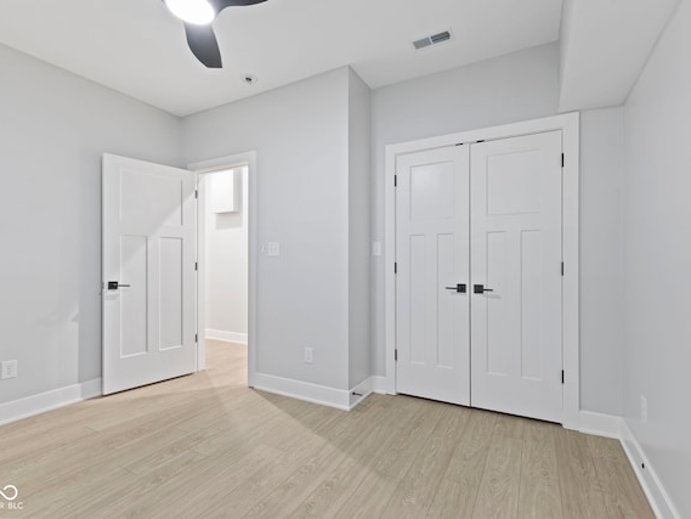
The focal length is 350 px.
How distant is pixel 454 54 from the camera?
101 inches

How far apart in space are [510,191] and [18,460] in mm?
3503

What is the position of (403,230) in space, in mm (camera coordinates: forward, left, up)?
(2904, -492, 243)

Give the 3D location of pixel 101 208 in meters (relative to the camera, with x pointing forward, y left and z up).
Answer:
(3.12, 2.13, 0.45)

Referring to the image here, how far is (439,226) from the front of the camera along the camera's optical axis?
2.76 metres

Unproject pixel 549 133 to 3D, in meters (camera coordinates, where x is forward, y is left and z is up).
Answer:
(2.38, -1.42, 0.88)

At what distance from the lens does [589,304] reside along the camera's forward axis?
2.25 metres

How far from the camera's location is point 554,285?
2.35 meters

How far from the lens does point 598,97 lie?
2116 millimetres

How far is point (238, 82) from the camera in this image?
9.92 feet

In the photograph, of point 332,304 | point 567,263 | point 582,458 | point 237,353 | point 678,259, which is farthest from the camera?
point 237,353

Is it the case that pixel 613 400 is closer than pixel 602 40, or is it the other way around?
pixel 602 40

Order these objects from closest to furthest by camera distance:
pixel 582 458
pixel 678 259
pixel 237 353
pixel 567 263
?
pixel 678 259, pixel 582 458, pixel 567 263, pixel 237 353

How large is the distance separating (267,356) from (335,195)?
5.07 ft

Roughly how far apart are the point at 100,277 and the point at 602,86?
3.99 m

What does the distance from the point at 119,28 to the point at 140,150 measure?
1.25 metres

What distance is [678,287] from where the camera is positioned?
1.39m

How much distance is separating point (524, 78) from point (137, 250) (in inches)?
138

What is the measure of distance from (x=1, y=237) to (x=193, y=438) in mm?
1976

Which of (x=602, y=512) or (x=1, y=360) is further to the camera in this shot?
(x=1, y=360)

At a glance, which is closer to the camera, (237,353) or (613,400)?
(613,400)

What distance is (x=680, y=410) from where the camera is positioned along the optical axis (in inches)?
52.9

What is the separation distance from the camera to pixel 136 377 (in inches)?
126
